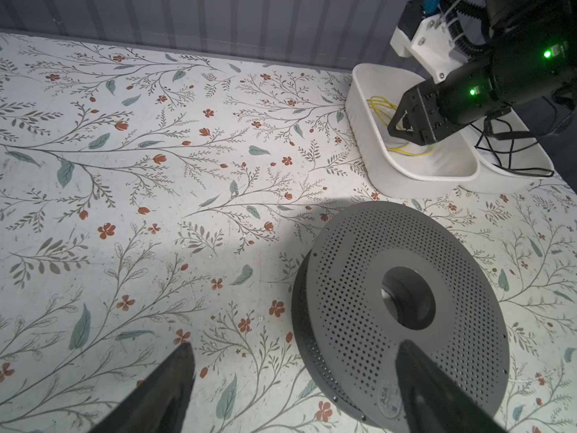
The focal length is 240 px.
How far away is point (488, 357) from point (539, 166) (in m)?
0.380

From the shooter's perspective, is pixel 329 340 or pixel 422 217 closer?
pixel 329 340

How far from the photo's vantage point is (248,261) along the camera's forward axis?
279 mm

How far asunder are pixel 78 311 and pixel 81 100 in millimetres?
275

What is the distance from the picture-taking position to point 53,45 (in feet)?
1.259

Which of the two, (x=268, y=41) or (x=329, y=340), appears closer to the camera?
(x=329, y=340)

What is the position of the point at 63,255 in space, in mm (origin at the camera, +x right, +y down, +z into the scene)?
(-221, 36, 245)

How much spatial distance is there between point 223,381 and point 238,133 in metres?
0.300

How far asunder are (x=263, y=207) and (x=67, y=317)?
0.696ft

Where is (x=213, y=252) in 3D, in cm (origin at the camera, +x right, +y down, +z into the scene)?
(-8.4, 3.8, 27.6)

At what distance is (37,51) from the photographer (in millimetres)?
372

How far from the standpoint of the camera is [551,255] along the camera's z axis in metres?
0.380

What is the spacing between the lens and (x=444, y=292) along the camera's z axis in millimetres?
232

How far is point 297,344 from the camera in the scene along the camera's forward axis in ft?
0.798

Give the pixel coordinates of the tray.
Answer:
(428, 170)

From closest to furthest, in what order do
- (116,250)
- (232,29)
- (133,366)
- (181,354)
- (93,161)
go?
(181,354)
(133,366)
(116,250)
(93,161)
(232,29)

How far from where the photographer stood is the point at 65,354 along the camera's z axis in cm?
20.9

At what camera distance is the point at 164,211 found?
0.946 ft
